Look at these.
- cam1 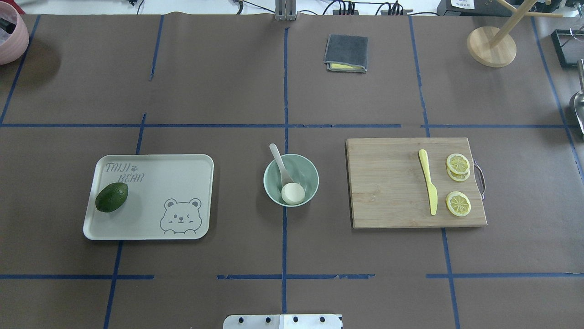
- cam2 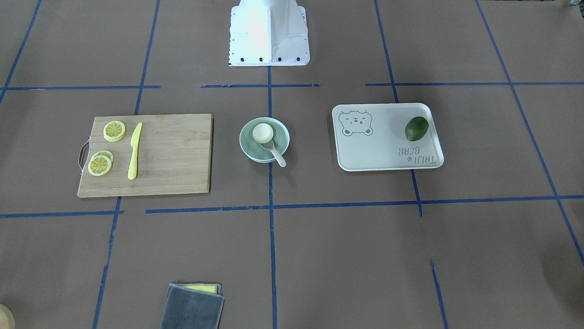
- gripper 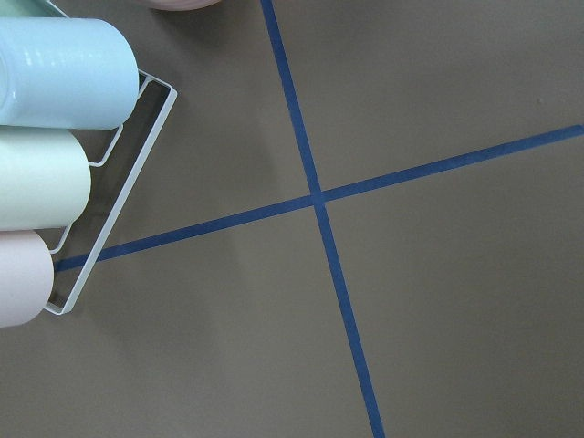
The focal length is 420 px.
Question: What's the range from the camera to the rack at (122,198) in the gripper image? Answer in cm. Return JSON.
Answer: {"value_cm": 37.5}

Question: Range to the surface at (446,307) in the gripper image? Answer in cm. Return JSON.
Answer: {"value_cm": 36.1}

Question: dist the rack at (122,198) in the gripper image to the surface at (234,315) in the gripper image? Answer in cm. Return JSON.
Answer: {"value_cm": 14.3}

